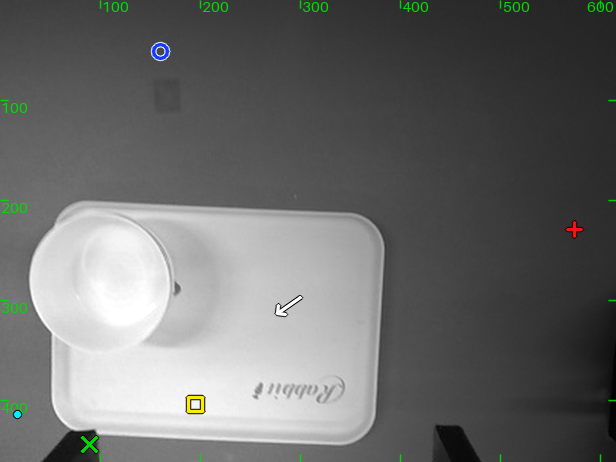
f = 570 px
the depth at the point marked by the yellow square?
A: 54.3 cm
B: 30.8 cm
A
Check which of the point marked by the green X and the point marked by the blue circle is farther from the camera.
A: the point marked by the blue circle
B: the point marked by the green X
A
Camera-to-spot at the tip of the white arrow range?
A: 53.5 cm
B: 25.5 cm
A
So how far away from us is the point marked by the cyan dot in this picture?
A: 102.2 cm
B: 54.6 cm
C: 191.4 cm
B
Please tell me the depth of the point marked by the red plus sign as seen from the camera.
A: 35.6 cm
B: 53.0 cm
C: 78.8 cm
B
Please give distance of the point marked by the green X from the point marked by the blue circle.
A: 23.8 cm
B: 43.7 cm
B
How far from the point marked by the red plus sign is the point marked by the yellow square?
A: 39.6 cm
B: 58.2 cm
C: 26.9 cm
A
